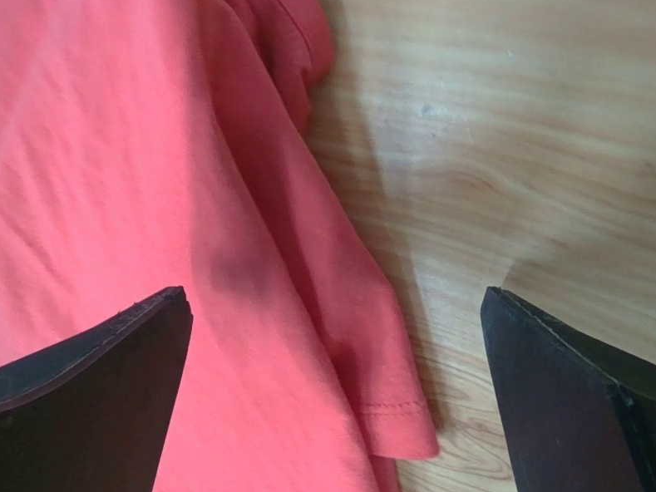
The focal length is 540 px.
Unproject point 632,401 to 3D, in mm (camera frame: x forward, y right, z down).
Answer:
(72, 42, 21)

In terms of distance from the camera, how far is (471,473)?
0.181 m

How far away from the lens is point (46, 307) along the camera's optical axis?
0.250 m

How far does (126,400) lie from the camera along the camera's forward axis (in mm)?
108

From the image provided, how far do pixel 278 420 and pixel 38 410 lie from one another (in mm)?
125

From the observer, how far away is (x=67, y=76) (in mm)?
198

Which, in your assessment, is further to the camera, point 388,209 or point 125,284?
point 125,284

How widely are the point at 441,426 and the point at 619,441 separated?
4.35 inches

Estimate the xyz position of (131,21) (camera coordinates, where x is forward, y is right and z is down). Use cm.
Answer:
(16.9, -6.2, -7.1)

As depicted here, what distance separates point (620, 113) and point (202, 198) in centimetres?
12.0

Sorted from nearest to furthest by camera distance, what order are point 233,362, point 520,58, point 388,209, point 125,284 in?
point 520,58 < point 388,209 < point 233,362 < point 125,284

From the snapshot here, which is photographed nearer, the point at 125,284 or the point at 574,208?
the point at 574,208

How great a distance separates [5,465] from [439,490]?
0.157m

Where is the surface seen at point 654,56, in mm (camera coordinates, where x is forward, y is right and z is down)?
(121, 76, -44)

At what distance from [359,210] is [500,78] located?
59 millimetres

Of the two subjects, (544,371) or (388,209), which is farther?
(388,209)

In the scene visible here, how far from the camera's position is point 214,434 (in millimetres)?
212

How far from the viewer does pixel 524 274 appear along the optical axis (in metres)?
0.152

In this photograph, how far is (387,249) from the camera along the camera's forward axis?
17.2cm

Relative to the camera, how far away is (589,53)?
5.03 inches

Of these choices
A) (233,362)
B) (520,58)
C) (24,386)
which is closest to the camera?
(24,386)

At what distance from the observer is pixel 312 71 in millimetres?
159

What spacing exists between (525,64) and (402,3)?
38 mm
